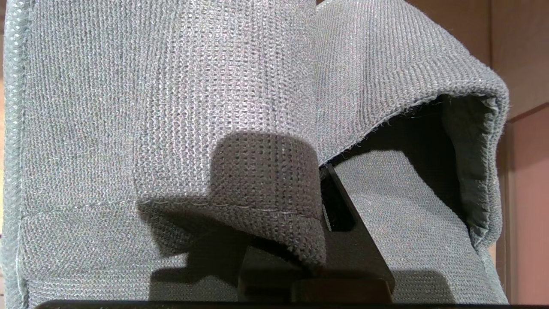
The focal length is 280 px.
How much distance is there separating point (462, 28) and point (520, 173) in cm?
43.3

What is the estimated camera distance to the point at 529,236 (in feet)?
1.90

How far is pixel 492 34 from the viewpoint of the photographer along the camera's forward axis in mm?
758

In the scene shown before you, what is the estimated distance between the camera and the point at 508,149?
0.66 metres

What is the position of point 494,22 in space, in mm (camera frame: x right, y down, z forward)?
(603, -365, 758)

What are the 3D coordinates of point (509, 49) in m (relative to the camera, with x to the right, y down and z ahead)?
(0.586, -0.264, 0.689)

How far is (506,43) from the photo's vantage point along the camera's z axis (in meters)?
0.70

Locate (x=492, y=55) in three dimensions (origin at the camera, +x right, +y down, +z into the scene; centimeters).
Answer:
(58.6, -27.1, 74.5)

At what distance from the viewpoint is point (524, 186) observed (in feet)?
1.99

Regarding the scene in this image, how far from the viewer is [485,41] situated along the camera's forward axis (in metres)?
0.77

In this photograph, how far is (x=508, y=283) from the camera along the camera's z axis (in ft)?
1.94

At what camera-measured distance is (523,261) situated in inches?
22.78

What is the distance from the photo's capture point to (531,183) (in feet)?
1.94
